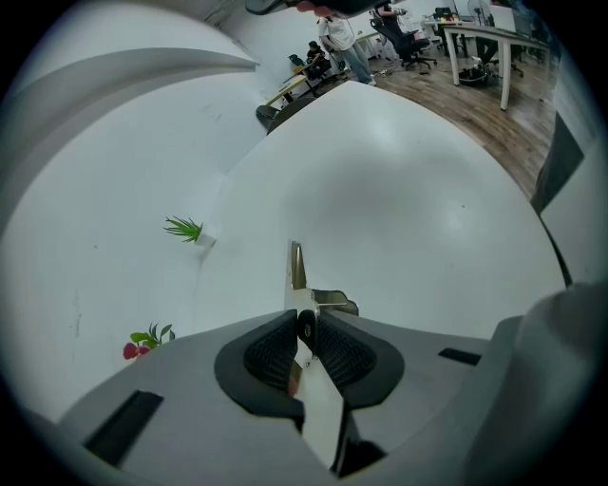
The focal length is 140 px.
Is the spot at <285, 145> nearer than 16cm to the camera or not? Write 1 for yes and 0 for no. 0
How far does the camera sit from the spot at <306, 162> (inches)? Around 9.1in.
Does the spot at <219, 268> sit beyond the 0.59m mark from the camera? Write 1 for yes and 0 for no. 0
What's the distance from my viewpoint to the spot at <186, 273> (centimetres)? Around 32.6cm.
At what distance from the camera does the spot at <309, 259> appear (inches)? I'd say 6.2in.
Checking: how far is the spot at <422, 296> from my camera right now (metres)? Roughly 0.086m.
